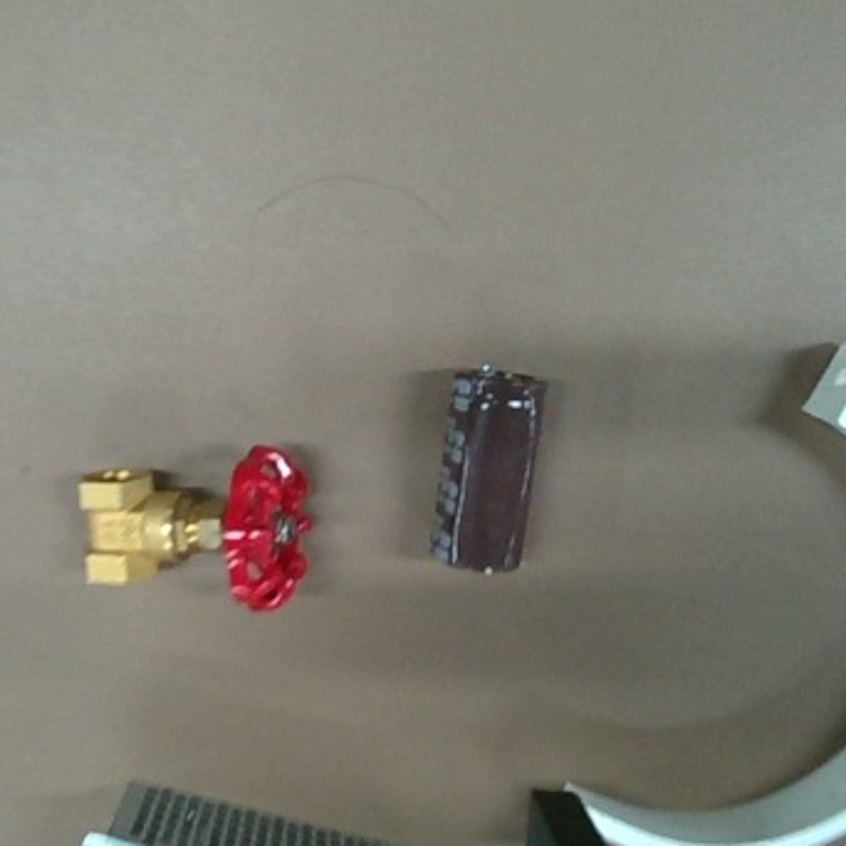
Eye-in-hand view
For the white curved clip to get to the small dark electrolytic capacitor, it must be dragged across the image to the left.
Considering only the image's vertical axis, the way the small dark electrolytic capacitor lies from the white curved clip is up.
